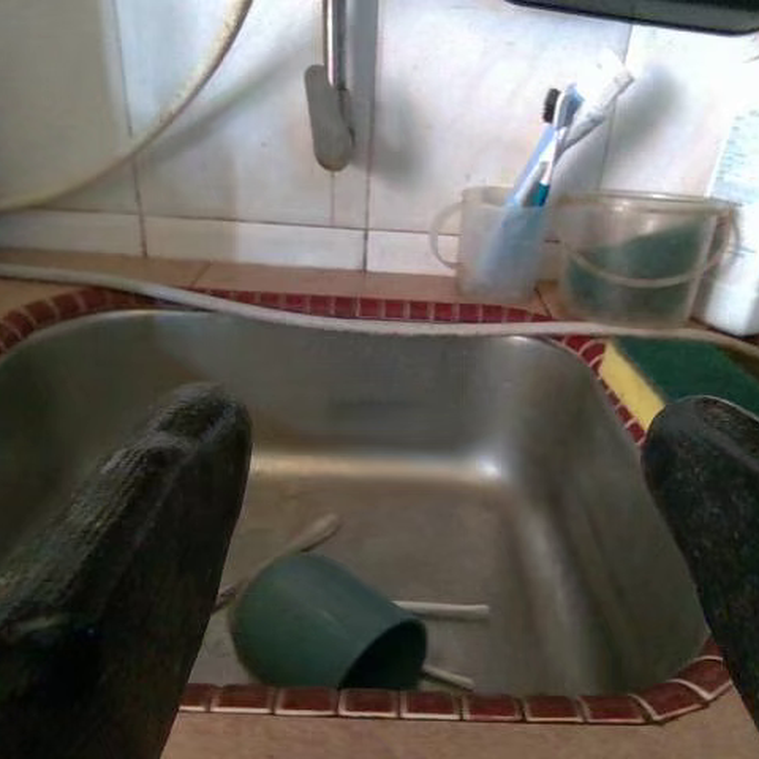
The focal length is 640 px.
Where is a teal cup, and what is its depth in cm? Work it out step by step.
Pixel: (310, 625)
Edge pixels: (231, 618), (422, 623)
Apparent size = sqrt((422 - 231)^2 + (623 - 618)^2) = 191 px
Actual size: about 10.6 cm
Distance = focal length * actual size / apparent size = 640 * 10.6 / 191 = 35.5 cm
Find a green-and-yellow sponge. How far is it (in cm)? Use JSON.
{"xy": [650, 372], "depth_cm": 36.5}
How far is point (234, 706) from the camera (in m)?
0.196
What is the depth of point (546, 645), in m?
0.398
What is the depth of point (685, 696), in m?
0.211
